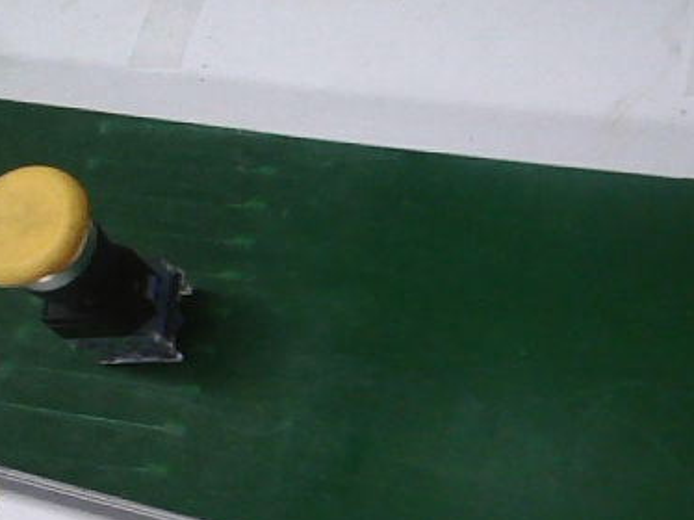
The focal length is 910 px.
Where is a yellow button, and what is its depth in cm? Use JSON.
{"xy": [26, 221], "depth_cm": 25.1}
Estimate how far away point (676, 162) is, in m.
0.386
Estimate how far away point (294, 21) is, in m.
0.461
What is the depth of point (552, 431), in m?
0.281
